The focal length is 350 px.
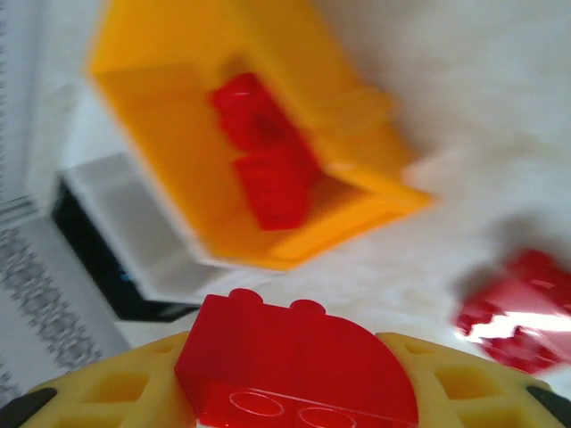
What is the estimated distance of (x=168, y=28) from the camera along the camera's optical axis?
207 millimetres

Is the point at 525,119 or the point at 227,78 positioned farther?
the point at 227,78

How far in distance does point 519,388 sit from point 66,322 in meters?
0.81

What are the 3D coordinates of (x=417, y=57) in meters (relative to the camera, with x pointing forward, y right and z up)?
(0.173, 0.066, 0.080)

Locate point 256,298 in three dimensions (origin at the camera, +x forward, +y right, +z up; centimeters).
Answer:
(8.4, -0.7, -1.9)

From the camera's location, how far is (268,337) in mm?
76

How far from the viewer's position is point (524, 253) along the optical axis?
0.18 metres

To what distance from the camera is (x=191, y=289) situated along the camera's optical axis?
32.1 centimetres

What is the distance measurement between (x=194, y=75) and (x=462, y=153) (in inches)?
7.10

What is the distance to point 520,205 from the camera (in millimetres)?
173

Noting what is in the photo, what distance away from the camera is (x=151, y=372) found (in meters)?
0.07

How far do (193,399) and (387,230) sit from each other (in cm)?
17.6

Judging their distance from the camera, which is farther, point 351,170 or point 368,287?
point 368,287

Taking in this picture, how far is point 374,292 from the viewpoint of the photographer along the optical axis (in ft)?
0.83

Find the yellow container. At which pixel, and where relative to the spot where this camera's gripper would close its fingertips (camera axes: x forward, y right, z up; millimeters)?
(295, 44), offset (60, 4, 112)

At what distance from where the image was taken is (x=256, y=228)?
0.769 feet

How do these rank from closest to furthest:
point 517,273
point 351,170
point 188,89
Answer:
point 351,170 < point 517,273 < point 188,89

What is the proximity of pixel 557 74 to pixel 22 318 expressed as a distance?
2.726ft
